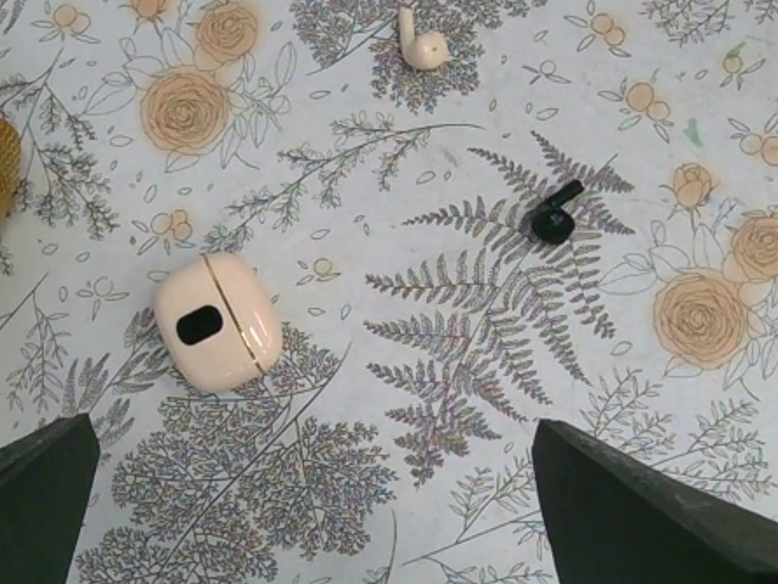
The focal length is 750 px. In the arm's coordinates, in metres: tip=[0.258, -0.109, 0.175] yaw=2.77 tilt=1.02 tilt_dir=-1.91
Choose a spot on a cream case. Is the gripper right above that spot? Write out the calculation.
Cream case: pixel (212, 308)
Going straight down, the gripper lands at: (333, 446)
Error right in the image ≈ -0.046 m
Error up in the image ≈ 0.053 m
Image right, in the arm's axes = (cos(yaw), sin(yaw)) = (cos(2.77), sin(2.77)) = (-0.932, 0.363)
Image up, in the arm's axes = (-sin(yaw), cos(yaw)) = (-0.363, -0.932)
Move = error right * image right + error up * image up = -0.046 * (-0.932, 0.363) + 0.053 * (-0.363, -0.932) = (0.024, -0.066) m
Target = tip + move = (0.258, -0.109) + (0.024, -0.066) = (0.282, -0.175) m
Distance to move = sqrt(0.024^2 + (-0.066)^2) = 0.070 m
Lined up (within 0.02 m)? 0.070 >= 0.02, so no
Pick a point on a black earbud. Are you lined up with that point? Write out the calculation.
Black earbud: pixel (551, 222)
Going straight down, the gripper lands at: (333, 446)
Error right in the image ≈ 0.090 m
Error up in the image ≈ 0.091 m
Image right, in the arm's axes = (cos(yaw), sin(yaw)) = (cos(2.77), sin(2.77)) = (-0.932, 0.363)
Image up, in the arm's axes = (-sin(yaw), cos(yaw)) = (-0.363, -0.932)
Move = error right * image right + error up * image up = 0.090 * (-0.932, 0.363) + 0.091 * (-0.363, -0.932) = (-0.117, -0.052) m
Target = tip + move = (0.258, -0.109) + (-0.117, -0.052) = (0.141, -0.161) m
Distance to move = sqrt((-0.117)^2 + (-0.052)^2) = 0.128 m
Lined up (within 0.02 m)? 0.128 >= 0.02, so no
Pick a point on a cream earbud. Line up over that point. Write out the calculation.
Cream earbud: pixel (423, 48)
Going straight down, the gripper lands at: (333, 446)
Error right in the image ≈ 0.040 m
Error up in the image ≈ 0.166 m
Image right, in the arm's axes = (cos(yaw), sin(yaw)) = (cos(2.77), sin(2.77)) = (-0.932, 0.363)
Image up, in the arm's axes = (-sin(yaw), cos(yaw)) = (-0.363, -0.932)
Move = error right * image right + error up * image up = 0.040 * (-0.932, 0.363) + 0.166 * (-0.363, -0.932) = (-0.098, -0.140) m
Target = tip + move = (0.258, -0.109) + (-0.098, -0.140) = (0.160, -0.249) m
Distance to move = sqrt((-0.098)^2 + (-0.140)^2) = 0.171 m
Lined up before the move (within 0.02 m)? 0.171 >= 0.02, so no
